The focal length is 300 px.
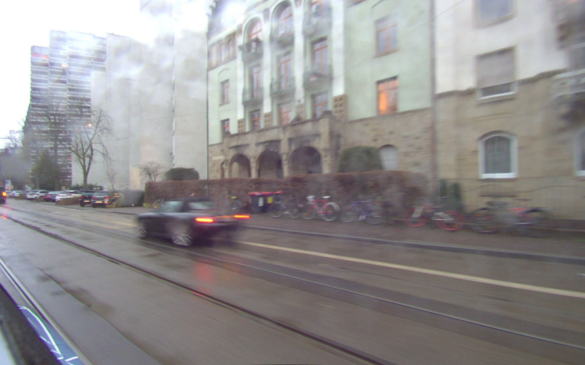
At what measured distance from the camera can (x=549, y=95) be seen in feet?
40.1

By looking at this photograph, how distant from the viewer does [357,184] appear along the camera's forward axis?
1163 cm

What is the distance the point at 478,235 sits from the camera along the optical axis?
28.2ft

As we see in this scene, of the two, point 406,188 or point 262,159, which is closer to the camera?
point 406,188

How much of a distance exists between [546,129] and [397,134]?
622 cm

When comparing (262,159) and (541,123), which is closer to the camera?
(541,123)

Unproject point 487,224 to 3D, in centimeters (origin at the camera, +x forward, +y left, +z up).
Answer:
(876, -576, -120)

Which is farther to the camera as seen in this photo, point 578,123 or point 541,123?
point 541,123

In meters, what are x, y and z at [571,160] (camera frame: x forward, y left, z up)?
(11.79, -10.98, 0.80)

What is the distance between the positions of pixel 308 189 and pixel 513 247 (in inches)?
287

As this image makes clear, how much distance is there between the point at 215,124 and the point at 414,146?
709 inches

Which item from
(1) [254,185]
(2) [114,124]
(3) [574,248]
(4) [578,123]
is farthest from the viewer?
(2) [114,124]

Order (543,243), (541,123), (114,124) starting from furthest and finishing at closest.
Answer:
(114,124) > (541,123) > (543,243)

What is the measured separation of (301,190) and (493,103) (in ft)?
31.2

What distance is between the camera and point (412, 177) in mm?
12365

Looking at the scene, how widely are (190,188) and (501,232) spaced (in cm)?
1643

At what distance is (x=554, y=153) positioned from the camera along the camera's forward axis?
12119 millimetres

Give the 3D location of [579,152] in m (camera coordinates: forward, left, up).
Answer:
(11.80, -11.30, 1.11)

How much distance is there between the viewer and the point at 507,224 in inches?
334

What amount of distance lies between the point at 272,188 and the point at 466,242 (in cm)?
1189

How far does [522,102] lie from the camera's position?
13.1 m

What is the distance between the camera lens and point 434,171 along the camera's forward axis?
15.2 metres

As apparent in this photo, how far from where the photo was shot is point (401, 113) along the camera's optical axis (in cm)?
1646
